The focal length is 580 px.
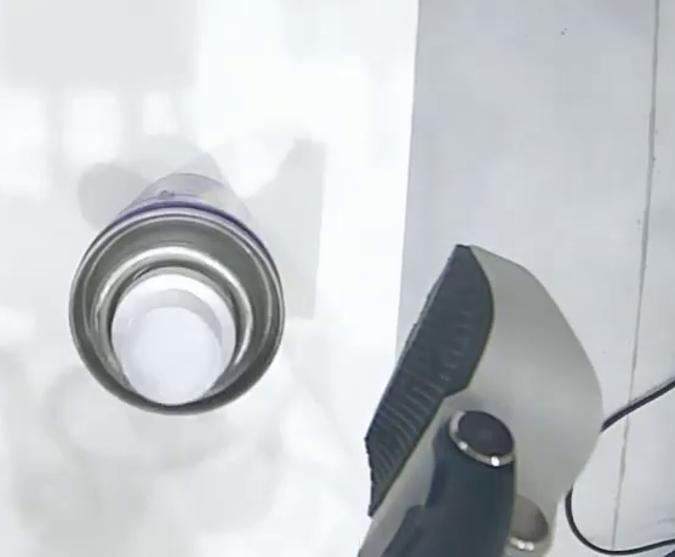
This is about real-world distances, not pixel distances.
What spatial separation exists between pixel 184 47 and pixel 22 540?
0.676ft

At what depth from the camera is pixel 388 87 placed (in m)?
0.20

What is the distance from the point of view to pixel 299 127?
0.20 metres

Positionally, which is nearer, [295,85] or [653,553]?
[295,85]

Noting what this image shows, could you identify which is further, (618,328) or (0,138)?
(618,328)

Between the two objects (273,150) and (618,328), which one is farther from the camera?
(618,328)

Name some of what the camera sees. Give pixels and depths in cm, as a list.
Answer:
- silver spray can [175, 314]: 10.2 cm

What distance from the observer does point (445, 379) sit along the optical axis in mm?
96

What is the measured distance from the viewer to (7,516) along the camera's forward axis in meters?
0.22

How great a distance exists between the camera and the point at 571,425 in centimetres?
9.4

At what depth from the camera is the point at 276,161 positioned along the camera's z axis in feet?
0.66

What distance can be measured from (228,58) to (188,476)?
15.8 centimetres

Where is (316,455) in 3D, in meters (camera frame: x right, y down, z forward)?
(-0.009, 0.069, 0.237)

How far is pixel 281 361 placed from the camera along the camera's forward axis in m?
0.22

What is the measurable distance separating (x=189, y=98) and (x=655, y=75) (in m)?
0.86

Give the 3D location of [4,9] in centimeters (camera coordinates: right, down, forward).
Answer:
(-10.9, -8.9, 16.8)

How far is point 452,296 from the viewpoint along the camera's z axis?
105 millimetres

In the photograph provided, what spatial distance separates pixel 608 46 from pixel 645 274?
0.32m
